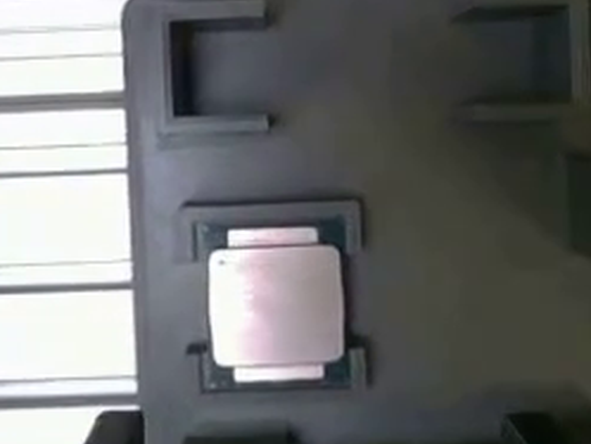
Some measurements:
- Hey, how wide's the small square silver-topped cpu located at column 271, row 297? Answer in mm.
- Around 41 millimetres across.
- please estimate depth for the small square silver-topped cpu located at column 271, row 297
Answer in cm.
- The small square silver-topped cpu located at column 271, row 297 sits about 29.0 centimetres away.
